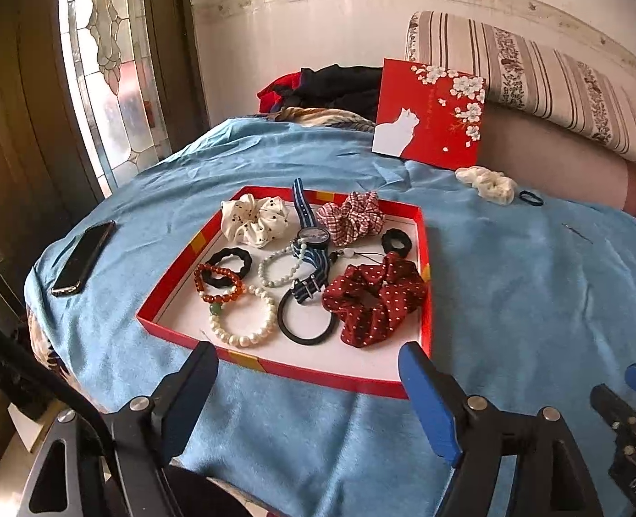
<question>Tell me how far into the scene the point at [263, 232] sits, measured from the camera.
A) 31.7 centimetres
B) 65.8 centimetres</question>
<answer>A) 31.7 centimetres</answer>
<question>Determine whether the point at [407, 104] or the point at [312, 434] is closer to the camera.
A) the point at [312, 434]
B) the point at [407, 104]</question>
<answer>A) the point at [312, 434]</answer>
<question>I'd like to know the distance between the point at [312, 434] and the point at [329, 125].
A) 48.2 centimetres
B) 104.8 centimetres
C) 71.1 centimetres
D) 32.7 centimetres</question>
<answer>C) 71.1 centimetres</answer>
<question>Estimate depth: the point at [98, 215].
A) 45.0 centimetres
B) 14.2 centimetres
C) 25.2 centimetres</question>
<answer>A) 45.0 centimetres</answer>
<question>The point at [389, 372] vs the point at [320, 331]: is the first one farther from the camera?
A) No
B) Yes</question>
<answer>A) No</answer>
<question>At what distance from the camera does the point at [329, 125] appear?
A) 69.8 centimetres
B) 145.0 centimetres
C) 16.2 centimetres
D) 33.6 centimetres</question>
<answer>A) 69.8 centimetres</answer>
